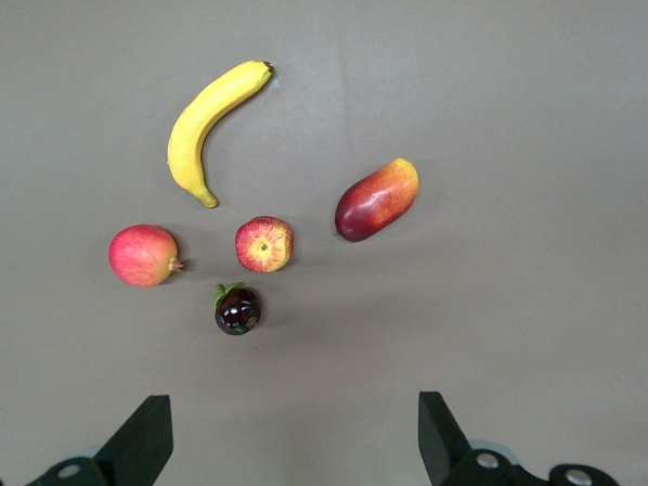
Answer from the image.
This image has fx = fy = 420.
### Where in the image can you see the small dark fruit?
(x=237, y=310)

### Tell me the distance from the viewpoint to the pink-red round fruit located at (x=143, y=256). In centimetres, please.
It's about 49.0 cm away.

